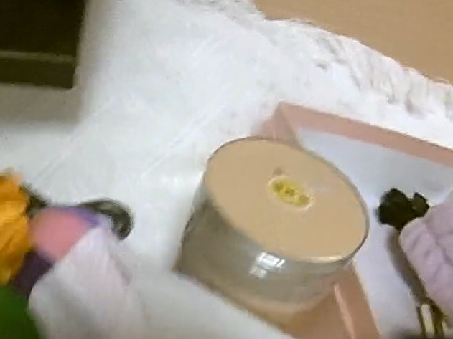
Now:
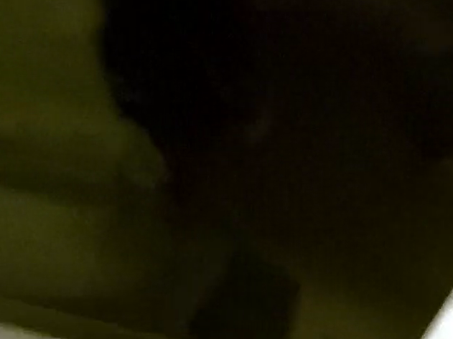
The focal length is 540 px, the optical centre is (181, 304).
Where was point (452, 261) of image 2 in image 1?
out of view
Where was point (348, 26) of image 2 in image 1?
out of view
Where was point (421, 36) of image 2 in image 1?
out of view
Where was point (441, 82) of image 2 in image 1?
out of view
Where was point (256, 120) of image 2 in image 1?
out of view
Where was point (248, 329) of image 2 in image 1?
out of view
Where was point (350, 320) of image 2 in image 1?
out of view
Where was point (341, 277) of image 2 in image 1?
out of view
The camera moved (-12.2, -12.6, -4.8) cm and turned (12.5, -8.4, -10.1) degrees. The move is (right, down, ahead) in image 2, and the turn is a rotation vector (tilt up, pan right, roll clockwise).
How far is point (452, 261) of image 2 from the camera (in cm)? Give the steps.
Match in image 1: out of view, so can't triangulate
Depth by eye ≈ 26.6 cm
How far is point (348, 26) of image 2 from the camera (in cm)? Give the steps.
Match in image 1: out of view, so can't triangulate
Depth by eye ≈ 19.4 cm
